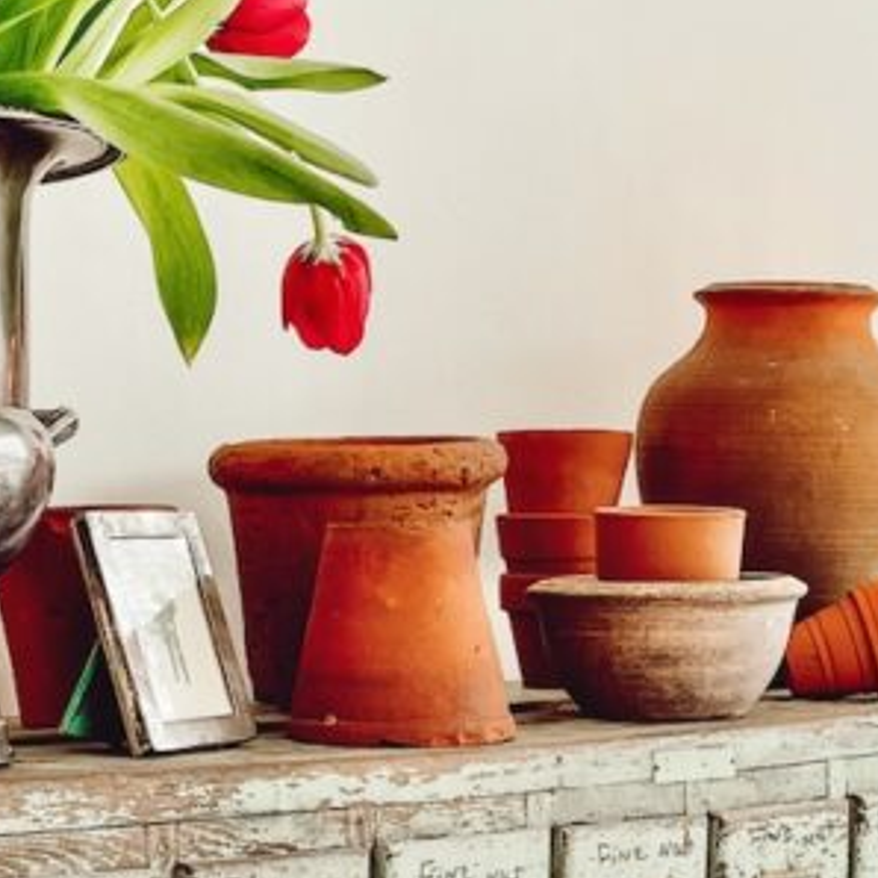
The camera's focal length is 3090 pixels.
The longest measurement of the framed photograph is around 0.10 m.
From the viewpoint of this photo, the shallow clay bowl is 1.39 m away.
Of the framed photograph and the terracotta pot at (794, 431), the one farther from the camera is the terracotta pot.
